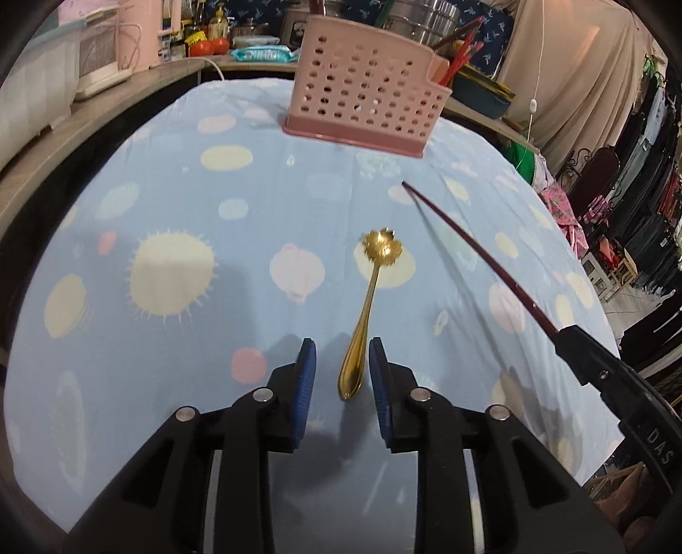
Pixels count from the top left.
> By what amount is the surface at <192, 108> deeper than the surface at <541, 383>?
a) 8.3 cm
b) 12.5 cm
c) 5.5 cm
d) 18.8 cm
b
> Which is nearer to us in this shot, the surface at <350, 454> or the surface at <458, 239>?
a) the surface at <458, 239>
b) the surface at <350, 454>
b
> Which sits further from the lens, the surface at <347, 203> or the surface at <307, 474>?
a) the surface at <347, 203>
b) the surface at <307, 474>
a
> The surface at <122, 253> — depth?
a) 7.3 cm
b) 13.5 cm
b
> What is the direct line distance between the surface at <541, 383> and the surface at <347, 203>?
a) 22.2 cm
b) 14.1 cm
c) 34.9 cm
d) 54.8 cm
a
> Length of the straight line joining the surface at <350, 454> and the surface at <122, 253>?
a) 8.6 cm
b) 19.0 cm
b
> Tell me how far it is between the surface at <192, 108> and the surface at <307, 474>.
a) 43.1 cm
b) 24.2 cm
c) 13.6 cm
a
